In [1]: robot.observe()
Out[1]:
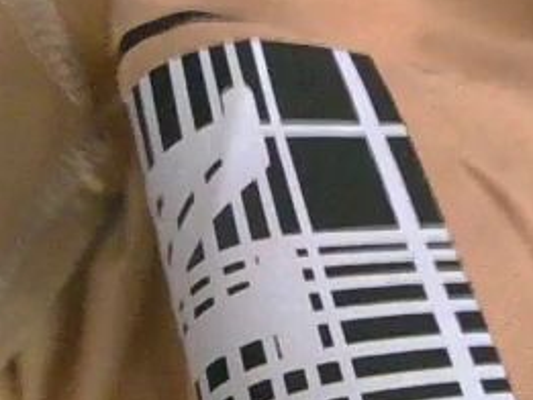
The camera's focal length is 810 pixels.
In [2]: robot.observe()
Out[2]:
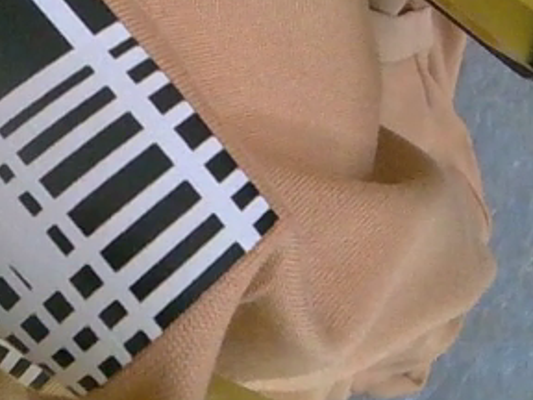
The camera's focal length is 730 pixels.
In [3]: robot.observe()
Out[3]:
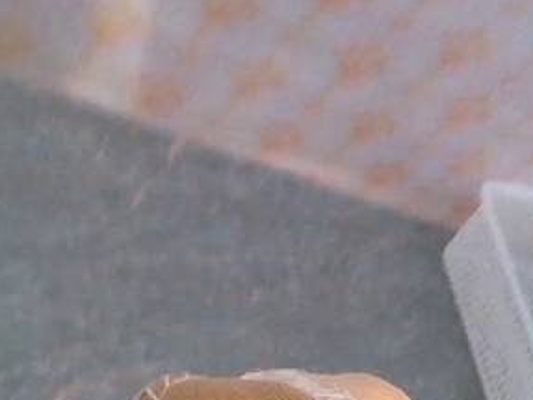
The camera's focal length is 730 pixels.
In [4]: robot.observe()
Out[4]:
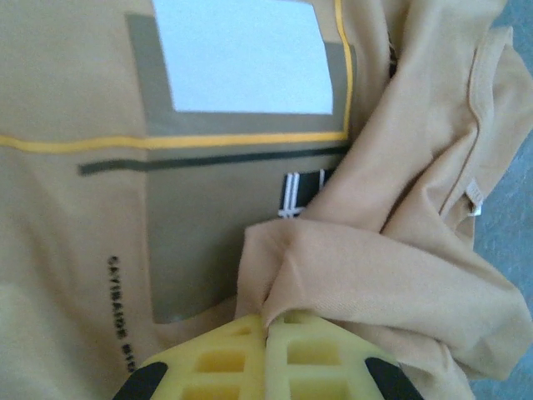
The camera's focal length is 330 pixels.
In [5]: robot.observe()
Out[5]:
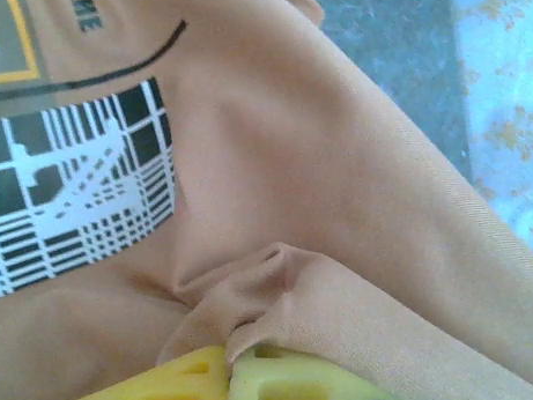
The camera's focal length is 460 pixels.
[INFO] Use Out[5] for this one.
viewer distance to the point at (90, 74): 16.1 cm.
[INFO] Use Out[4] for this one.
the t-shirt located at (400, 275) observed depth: 10.1 cm.
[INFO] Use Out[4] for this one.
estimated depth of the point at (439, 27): 14.4 cm.
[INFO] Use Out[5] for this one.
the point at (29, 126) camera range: 14.6 cm.
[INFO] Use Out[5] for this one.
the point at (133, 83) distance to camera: 16.7 cm.
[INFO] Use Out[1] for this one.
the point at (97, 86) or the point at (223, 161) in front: The point at (223, 161).
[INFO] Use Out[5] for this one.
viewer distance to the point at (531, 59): 50.1 cm.
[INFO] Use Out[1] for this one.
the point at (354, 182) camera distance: 9.2 cm.
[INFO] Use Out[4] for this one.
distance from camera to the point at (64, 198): 8.0 cm.
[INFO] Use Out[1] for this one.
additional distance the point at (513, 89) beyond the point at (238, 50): 3.5 cm.
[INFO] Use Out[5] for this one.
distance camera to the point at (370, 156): 13.2 cm.
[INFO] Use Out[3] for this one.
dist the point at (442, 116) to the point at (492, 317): 21.8 cm.
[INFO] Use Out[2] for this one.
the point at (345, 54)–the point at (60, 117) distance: 4.6 cm.
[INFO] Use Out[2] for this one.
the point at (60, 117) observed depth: 6.6 cm.
